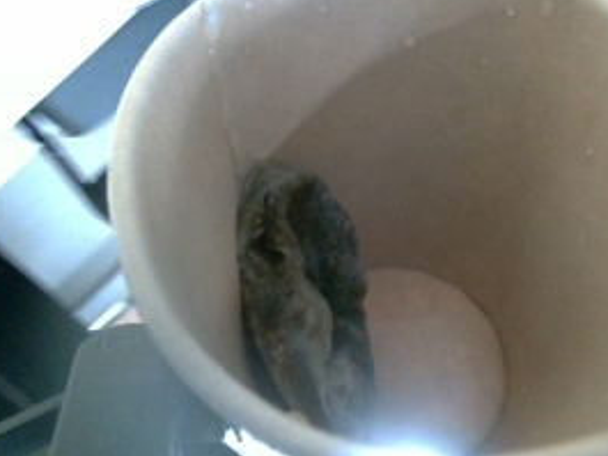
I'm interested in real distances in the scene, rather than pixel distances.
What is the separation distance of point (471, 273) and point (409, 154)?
0.151 ft

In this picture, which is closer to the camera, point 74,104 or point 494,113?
point 494,113

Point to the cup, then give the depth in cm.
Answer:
(570,209), 9.0 cm

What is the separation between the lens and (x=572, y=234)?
0.295 ft

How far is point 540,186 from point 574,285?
2.0 centimetres

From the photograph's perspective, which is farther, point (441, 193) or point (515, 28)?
point (441, 193)

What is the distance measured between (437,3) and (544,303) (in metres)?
0.066

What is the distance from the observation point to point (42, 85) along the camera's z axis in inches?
15.38

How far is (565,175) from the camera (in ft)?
0.292

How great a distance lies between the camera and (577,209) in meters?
0.088

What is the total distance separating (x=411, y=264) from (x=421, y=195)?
0.033 m

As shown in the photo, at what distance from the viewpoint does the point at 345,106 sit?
0.337ft

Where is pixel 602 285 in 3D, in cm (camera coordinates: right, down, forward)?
(5.2, 1.0, 8.2)

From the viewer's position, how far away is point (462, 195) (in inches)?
4.84

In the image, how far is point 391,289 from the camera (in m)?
0.148

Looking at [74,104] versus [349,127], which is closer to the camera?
[349,127]

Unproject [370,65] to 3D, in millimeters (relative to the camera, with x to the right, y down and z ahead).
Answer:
(13, -32, 95)

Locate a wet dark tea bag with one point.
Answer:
(306, 289)

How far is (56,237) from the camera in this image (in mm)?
1138
